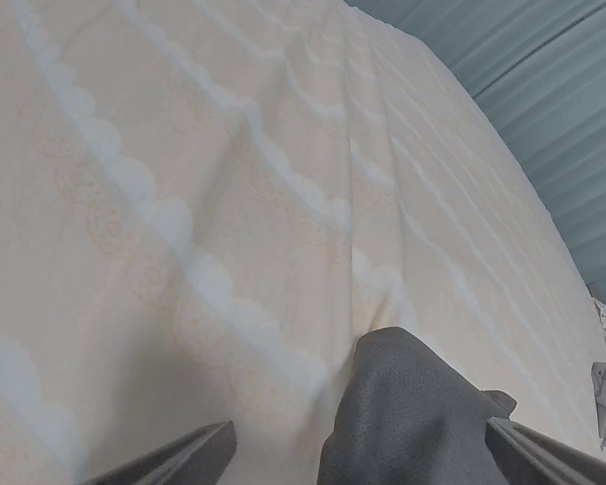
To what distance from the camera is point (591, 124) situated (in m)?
0.844

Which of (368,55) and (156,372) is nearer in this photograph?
(156,372)

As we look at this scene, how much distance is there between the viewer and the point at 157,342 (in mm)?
88

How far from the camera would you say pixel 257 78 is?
0.609ft

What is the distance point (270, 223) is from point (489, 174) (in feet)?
1.594

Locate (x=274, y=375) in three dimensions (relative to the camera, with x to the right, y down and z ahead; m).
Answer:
(-0.013, 0.051, 0.102)

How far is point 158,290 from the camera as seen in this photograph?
9.6 centimetres

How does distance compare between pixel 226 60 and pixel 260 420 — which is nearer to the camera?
pixel 260 420

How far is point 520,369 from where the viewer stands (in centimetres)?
19.8

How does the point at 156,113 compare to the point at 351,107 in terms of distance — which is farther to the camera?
the point at 351,107

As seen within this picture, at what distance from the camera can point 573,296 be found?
1.761ft

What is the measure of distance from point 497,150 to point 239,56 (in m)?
0.795

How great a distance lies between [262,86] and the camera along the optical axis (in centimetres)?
18.4

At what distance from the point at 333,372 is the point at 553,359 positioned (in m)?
0.377

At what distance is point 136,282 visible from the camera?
3.69 inches

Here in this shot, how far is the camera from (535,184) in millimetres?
1138

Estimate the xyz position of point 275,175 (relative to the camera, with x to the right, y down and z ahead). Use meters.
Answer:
(-0.015, -0.035, 0.150)

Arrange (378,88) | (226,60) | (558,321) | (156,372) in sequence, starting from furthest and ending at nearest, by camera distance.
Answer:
(558,321) → (378,88) → (226,60) → (156,372)

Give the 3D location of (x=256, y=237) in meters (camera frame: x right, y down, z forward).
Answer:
(-0.021, -0.002, 0.128)

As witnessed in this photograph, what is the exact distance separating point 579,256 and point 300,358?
6.041 ft

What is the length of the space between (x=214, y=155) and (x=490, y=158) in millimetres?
633

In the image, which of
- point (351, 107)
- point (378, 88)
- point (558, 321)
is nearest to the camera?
point (351, 107)

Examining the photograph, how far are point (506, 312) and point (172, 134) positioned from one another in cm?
31.6
